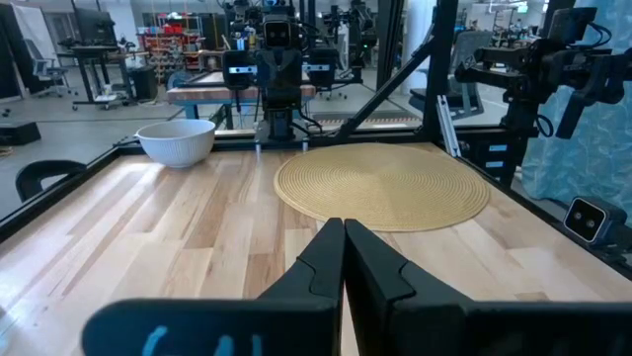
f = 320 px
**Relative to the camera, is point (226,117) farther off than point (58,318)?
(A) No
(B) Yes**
B

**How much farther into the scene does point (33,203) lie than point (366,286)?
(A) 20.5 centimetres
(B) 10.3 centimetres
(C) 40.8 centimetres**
C

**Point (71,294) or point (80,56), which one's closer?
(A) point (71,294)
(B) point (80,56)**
A

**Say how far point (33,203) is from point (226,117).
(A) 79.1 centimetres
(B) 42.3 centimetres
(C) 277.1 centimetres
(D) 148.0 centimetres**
D

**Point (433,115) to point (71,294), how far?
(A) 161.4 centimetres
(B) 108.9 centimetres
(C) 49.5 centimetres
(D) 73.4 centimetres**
D

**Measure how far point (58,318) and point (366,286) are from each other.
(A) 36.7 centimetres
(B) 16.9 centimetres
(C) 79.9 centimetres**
A

